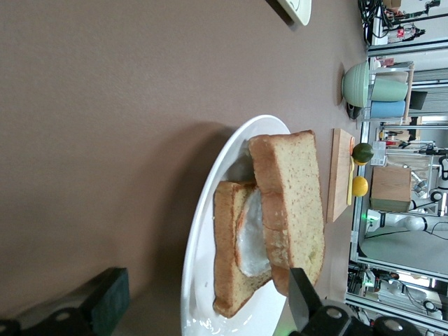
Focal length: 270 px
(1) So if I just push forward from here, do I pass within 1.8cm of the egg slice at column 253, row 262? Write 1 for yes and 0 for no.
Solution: 0
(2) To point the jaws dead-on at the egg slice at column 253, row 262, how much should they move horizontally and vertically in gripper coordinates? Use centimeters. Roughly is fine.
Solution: Shift 3cm to the right and 2cm down.
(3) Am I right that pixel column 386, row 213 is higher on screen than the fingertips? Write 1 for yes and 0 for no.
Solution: 1.
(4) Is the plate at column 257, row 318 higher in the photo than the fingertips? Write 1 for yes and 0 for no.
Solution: 0.
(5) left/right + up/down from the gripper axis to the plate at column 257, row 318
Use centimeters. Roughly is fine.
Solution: Move 4cm to the right and 10cm down.
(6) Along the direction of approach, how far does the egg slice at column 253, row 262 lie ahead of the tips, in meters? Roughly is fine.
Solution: The egg slice at column 253, row 262 is 0.06m ahead.
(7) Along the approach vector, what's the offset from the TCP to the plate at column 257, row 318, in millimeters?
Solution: Estimated 100mm.
